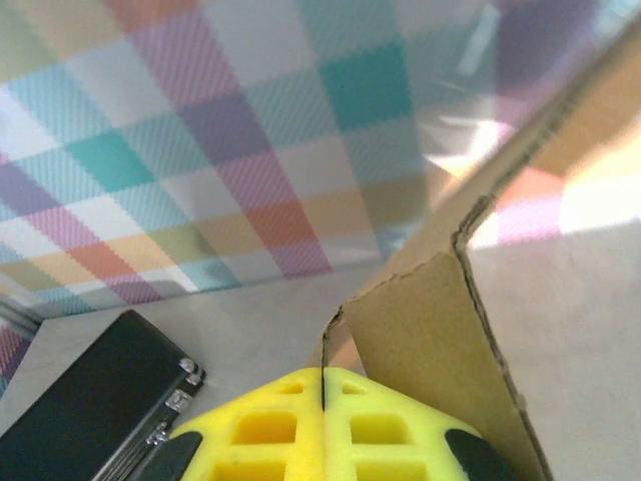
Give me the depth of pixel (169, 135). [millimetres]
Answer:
Roughly 486 millimetres from the viewpoint.
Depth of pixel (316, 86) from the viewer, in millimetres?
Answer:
427 millimetres, roughly.
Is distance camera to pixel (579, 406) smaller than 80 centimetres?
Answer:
yes
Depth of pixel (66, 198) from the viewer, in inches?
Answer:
22.8 inches, roughly.
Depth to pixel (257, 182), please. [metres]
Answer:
The camera is 0.536 metres from pixel (257, 182).
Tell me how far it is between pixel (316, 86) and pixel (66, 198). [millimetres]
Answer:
About 415 millimetres apart.
